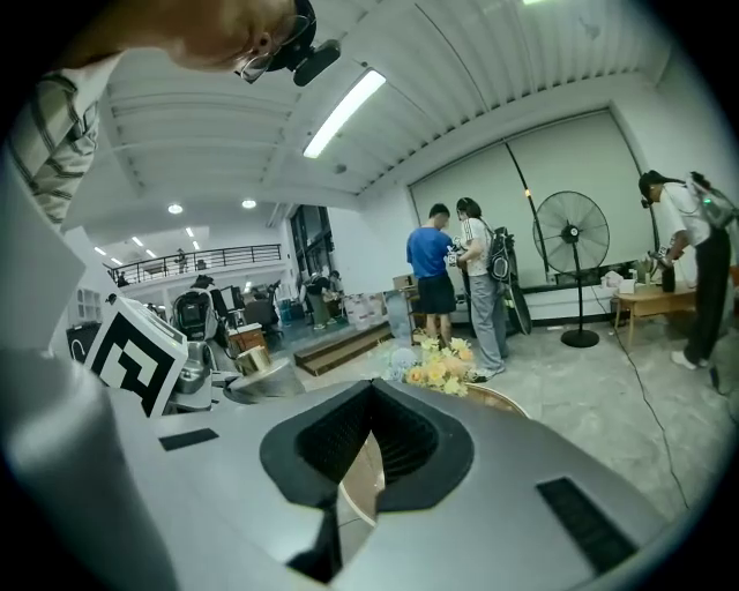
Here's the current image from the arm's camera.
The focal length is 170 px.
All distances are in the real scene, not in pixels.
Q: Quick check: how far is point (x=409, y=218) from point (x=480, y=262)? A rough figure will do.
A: about 1.8m
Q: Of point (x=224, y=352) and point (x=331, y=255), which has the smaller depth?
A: point (x=224, y=352)
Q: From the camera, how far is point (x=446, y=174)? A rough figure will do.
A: about 2.3m
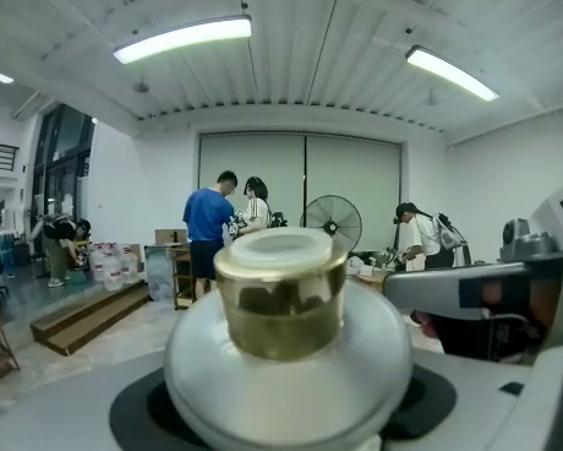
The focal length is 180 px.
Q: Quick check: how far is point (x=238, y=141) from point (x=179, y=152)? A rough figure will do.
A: about 0.9m
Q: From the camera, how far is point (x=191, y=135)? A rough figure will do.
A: about 2.6m
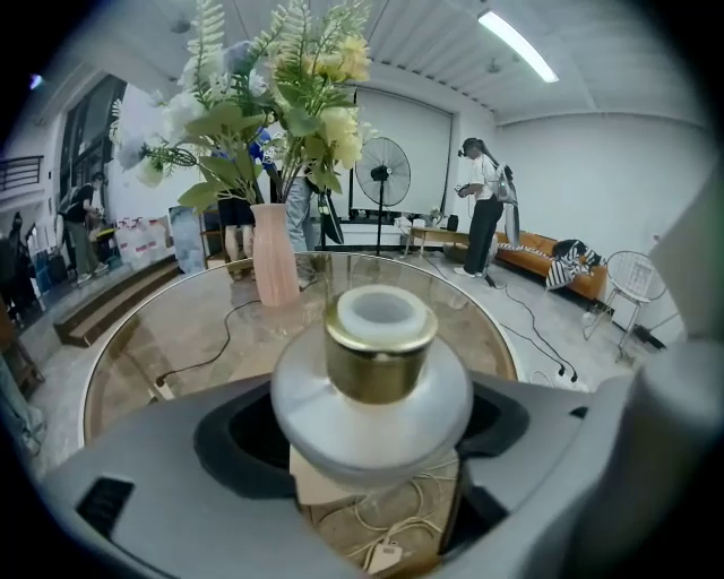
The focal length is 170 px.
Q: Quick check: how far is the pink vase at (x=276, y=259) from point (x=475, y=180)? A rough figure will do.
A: about 2.0m
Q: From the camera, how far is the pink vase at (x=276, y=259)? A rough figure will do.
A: about 0.2m
